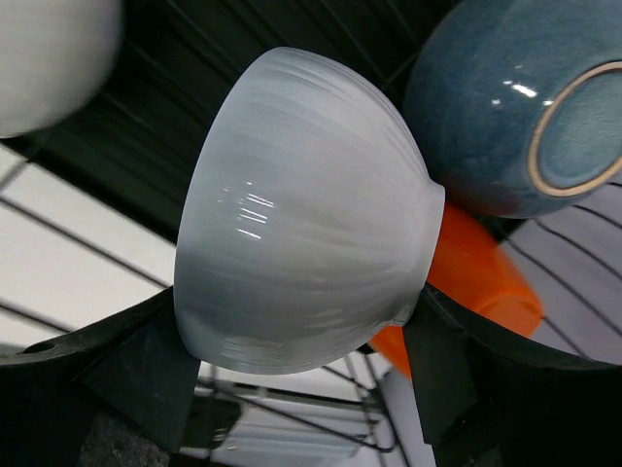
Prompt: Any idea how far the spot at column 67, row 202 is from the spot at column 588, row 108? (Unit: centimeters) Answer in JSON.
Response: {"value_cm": 30.7}

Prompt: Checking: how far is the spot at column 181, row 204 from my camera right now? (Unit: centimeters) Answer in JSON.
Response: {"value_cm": 24.2}

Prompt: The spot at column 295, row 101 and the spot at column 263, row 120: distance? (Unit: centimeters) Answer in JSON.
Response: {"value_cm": 1.0}

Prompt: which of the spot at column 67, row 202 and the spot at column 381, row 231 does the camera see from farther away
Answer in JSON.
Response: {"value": "spot at column 67, row 202"}

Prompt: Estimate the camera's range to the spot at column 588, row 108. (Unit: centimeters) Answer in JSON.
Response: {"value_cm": 17.4}

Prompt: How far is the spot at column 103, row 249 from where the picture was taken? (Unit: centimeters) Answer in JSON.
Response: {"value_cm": 27.8}

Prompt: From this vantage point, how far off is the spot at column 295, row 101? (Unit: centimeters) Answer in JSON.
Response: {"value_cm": 10.0}

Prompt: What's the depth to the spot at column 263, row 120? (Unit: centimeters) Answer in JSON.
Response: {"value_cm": 9.7}

